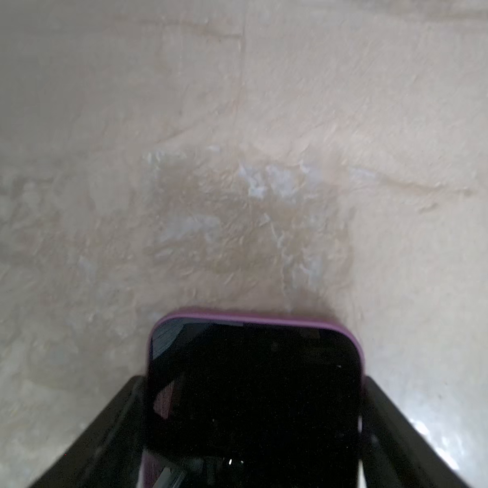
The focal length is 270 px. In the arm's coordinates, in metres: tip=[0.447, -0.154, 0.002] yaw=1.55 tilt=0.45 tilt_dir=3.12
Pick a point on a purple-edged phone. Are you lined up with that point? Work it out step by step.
Purple-edged phone: pixel (253, 393)
Spot straight below the gripper: (259, 390)
Offset right in the picture ~ -0.002 m
Offset up in the picture ~ 0.002 m
Picture right, in the arm's axes = (cos(yaw), sin(yaw)) = (cos(1.55), sin(1.55)) = (0.021, 1.000)
Picture up, in the arm's axes = (-sin(yaw), cos(yaw)) = (-1.000, 0.021)
Move = offset right * picture right + offset up * picture up = -0.002 * (0.021, 1.000) + 0.002 * (-1.000, 0.021) = (-0.002, -0.002) m
New position = tip + move = (0.447, -0.154) + (-0.002, -0.002) = (0.445, -0.156) m
Length of the move = sqrt((-0.002)**2 + (-0.002)**2) = 0.003 m
Lined up (within 0.02 m)? 0.003 < 0.02, so yes
